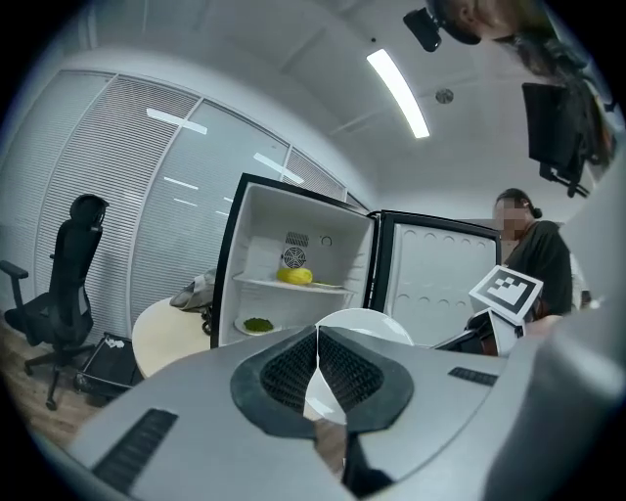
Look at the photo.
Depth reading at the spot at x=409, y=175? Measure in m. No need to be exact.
about 2.5 m
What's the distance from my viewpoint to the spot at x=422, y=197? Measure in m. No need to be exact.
about 2.3 m
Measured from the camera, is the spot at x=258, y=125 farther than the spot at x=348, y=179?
no
